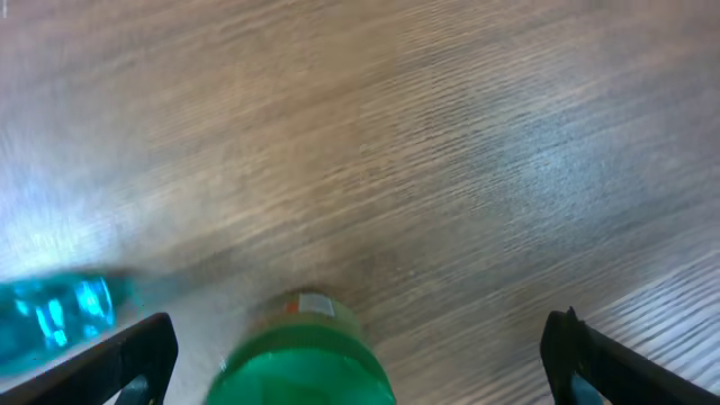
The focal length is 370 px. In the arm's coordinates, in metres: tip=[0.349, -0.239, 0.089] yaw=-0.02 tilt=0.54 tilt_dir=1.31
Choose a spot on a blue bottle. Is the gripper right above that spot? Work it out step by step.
Blue bottle: at (56, 308)
Going straight down, the gripper lands at: (332, 279)
Offset right in the image: about -0.119 m
Offset up in the image: about -0.007 m
Image right, in the arm's axes = (cos(yaw), sin(yaw)) = (cos(-0.02), sin(-0.02)) = (1.000, -0.020)
Image up, in the arm's axes = (-sin(yaw), cos(yaw)) = (0.020, 1.000)
Move = offset right * image right + offset up * image up = -0.119 * (1.000, -0.020) + (-0.007) * (0.020, 1.000) = (-0.119, -0.005) m
Goal = tip + move = (0.349, -0.239) + (-0.119, -0.005) = (0.230, -0.244) m
Length of the move = sqrt((-0.119)^2 + (-0.005)^2) = 0.119 m
Lined up (within 0.02 m)? 0.119 >= 0.02, so no
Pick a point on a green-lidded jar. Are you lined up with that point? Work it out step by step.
Green-lidded jar: at (304, 363)
Going straight down, the gripper lands at: (332, 279)
Offset right in the image: about -0.014 m
Offset up in the image: about -0.012 m
Image right, in the arm's axes = (cos(yaw), sin(yaw)) = (cos(-0.02), sin(-0.02)) = (1.000, -0.020)
Image up, in the arm's axes = (-sin(yaw), cos(yaw)) = (0.020, 1.000)
Move = offset right * image right + offset up * image up = -0.014 * (1.000, -0.020) + (-0.012) * (0.020, 1.000) = (-0.014, -0.012) m
Goal = tip + move = (0.349, -0.239) + (-0.014, -0.012) = (0.335, -0.251) m
Length of the move = sqrt((-0.014)^2 + (-0.012)^2) = 0.018 m
Lined up (within 0.02 m)? 0.018 < 0.02, so yes
